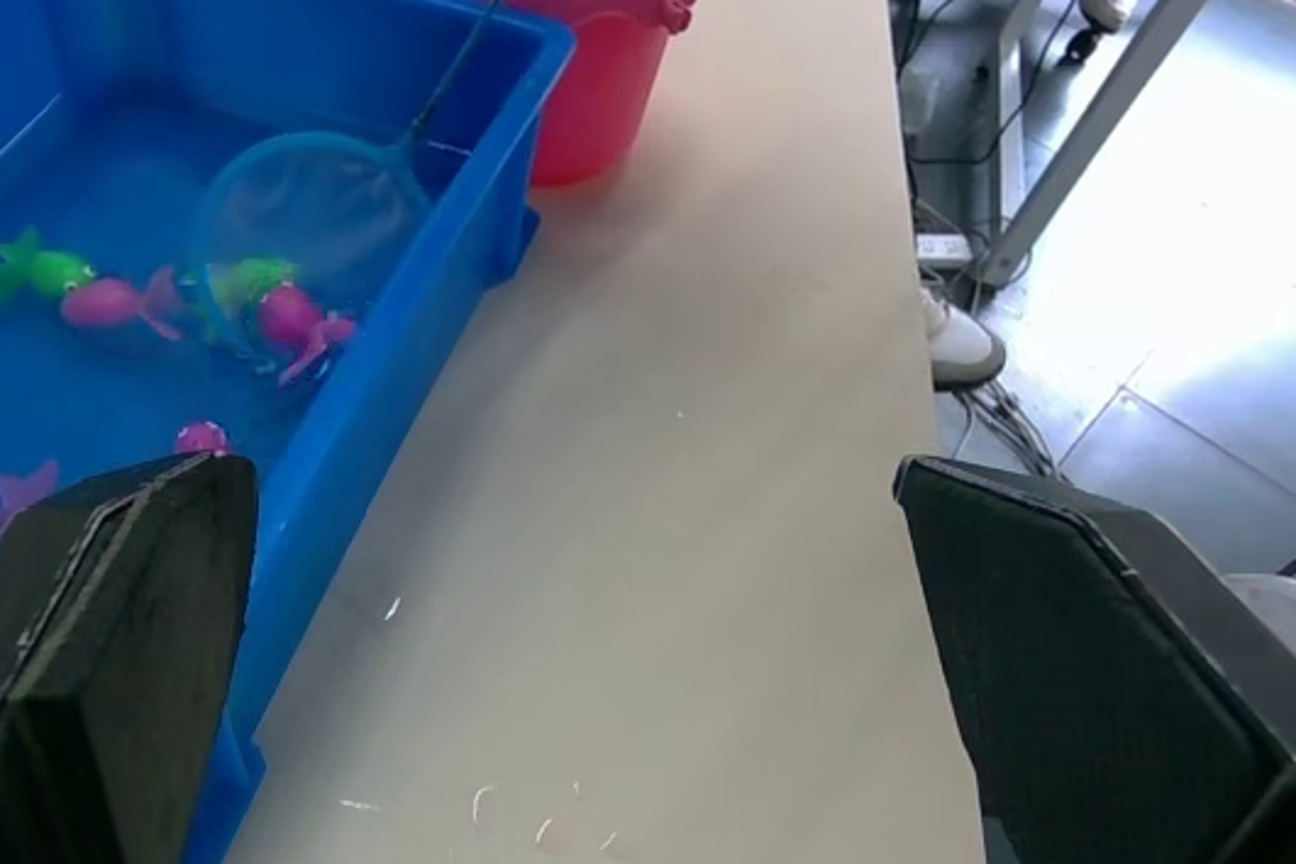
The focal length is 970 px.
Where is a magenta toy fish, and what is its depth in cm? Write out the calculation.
Location: (291, 323)
Endpoints: (271, 290), (320, 358)
Size in pixels = √((320 − 271)² + (358 − 290)²) = 84 px
Actual size ≈ 2.7 cm
Distance from the camera = focal length × actual size ÷ size in pixels = 970 × 2.7 ÷ 84 = 31.2 cm
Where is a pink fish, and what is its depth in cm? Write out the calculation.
Location: (108, 303)
Endpoints: (62, 302), (176, 302)
Size in pixels = 176 − 62 = 114 px
Actual size ≈ 3.4 cm
Distance from the camera = focal length × actual size ÷ size in pixels = 970 × 3.4 ÷ 114 = 28.9 cm
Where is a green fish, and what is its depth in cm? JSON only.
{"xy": [52, 274], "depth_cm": 30.2}
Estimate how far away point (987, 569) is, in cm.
8.4
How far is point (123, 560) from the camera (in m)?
0.067
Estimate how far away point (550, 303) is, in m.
0.361
